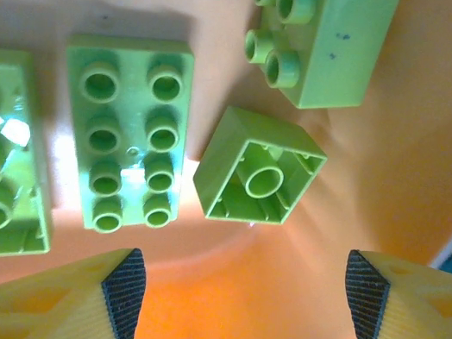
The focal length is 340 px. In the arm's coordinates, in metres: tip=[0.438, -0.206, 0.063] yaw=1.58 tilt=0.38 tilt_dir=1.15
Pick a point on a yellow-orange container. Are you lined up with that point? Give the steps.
Yellow-orange container: at (448, 135)
Where the gripper would land: (223, 212)
Error right in the image ≈ 0.048 m
Error up in the image ≈ 0.037 m
Image right, in the arm's axes = (cos(yaw), sin(yaw)) = (cos(1.58), sin(1.58)) = (-0.009, 1.000)
Image up, in the arm's axes = (-sin(yaw), cos(yaw)) = (-1.000, -0.009)
Move = error right × image right + error up × image up = 0.048 × (-0.009, 1.000) + 0.037 × (-1.000, -0.009) = (-0.037, 0.048) m
Goal = tip + move = (0.438, -0.206) + (-0.037, 0.048) = (0.401, -0.158) m
Length of the move = √((-0.037)² + 0.048²) = 0.061 m
Lined up (within 0.02 m)? 0.061 ≥ 0.02, so no
